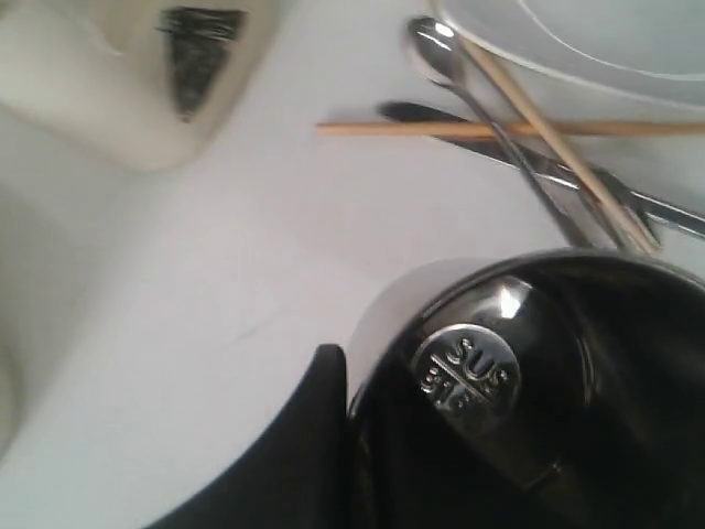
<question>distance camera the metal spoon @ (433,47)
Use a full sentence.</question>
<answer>The depth of the metal spoon @ (433,47) is 12.0 in.</answer>
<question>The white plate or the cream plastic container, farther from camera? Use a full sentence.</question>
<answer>For the white plate versus the cream plastic container, the deeper object is the white plate.</answer>
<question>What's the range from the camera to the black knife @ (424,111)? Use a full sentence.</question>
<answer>The camera is separated from the black knife @ (424,111) by 12.4 in.</answer>
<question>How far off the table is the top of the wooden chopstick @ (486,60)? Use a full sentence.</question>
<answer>Measured up from the table, the highest point of the wooden chopstick @ (486,60) is at 0.7 in.</answer>
